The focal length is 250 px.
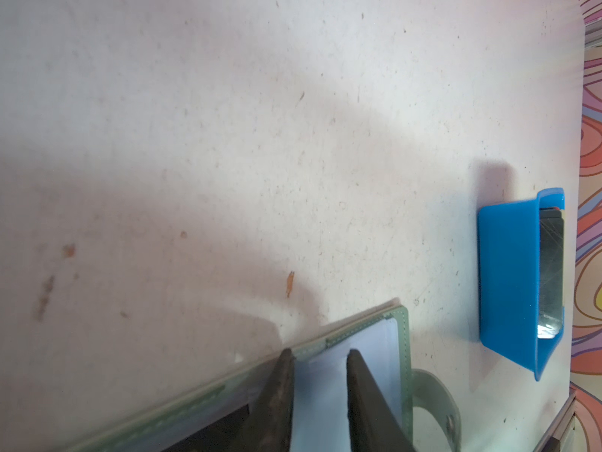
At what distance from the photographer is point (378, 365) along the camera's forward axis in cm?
12.7

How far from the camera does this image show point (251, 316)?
95mm

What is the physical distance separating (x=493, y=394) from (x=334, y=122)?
0.283 metres

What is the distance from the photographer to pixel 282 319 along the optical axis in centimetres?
10.2

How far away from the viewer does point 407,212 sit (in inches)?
5.67

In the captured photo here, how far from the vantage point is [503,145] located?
8.98 inches

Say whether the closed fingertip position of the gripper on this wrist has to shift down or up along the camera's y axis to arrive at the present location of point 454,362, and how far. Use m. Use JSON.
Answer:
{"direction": "down", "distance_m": 0.047}

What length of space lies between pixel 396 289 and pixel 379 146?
2.93 inches

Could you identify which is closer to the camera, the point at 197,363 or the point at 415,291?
the point at 197,363

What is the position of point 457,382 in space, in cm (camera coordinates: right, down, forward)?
(12.1, 11.2, 18.7)

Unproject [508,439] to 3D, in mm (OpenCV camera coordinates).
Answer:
(223, 214, 257)

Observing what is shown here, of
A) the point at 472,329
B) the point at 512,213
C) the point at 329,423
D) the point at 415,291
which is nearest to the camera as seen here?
the point at 329,423

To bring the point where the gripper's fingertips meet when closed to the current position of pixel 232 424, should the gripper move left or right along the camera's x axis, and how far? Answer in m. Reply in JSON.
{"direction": "left", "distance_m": 0.030}

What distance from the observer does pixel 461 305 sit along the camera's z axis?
186 millimetres

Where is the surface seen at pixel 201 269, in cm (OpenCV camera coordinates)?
(-3.2, 1.3, 8.5)

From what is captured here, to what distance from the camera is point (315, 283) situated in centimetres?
11.0

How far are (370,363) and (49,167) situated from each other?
0.444 feet

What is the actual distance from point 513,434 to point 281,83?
1.320 ft

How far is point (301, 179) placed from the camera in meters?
0.103

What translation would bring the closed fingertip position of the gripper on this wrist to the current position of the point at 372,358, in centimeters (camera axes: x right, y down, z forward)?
(2.9, 1.2, 3.0)

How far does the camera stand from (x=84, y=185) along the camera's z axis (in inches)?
2.71

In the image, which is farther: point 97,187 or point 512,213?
point 512,213

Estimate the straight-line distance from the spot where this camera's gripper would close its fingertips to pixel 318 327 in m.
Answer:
0.019

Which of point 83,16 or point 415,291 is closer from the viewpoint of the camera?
point 83,16

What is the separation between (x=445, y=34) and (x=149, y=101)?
0.622 feet

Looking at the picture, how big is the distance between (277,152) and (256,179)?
1.3 centimetres

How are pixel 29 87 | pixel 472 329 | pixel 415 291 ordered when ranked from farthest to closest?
pixel 472 329, pixel 415 291, pixel 29 87
